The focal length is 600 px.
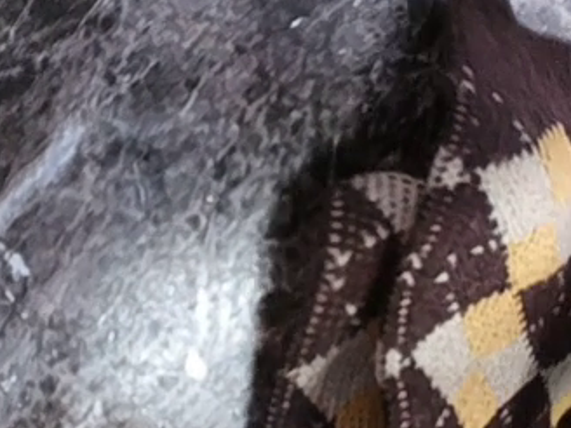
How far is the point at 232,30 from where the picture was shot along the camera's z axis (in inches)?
3.16

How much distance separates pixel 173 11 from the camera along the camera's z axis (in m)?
0.076

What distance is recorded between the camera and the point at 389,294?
0.081m

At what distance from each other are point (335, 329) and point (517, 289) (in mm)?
30

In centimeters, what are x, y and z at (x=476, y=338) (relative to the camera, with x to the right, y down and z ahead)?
(2.8, 1.8, 8.3)

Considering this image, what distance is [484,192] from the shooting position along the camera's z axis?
0.257 ft

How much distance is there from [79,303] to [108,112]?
2.5 cm

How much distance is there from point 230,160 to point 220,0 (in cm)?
2.2

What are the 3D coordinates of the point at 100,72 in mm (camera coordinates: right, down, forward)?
(-23, -18, 72)

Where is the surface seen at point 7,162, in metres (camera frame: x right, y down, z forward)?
(-0.034, -0.007, 0.068)

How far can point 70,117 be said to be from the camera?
71 millimetres

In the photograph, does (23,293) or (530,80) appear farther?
(530,80)

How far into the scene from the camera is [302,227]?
0.090m

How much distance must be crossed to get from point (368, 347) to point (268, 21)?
0.158ft

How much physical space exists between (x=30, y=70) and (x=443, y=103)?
6.7cm

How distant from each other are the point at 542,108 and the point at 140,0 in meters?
0.062

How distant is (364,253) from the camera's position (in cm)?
7.9

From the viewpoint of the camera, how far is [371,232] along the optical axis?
7.8cm

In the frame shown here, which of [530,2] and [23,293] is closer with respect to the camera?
[23,293]

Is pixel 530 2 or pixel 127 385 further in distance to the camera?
pixel 530 2

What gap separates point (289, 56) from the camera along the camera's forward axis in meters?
0.085
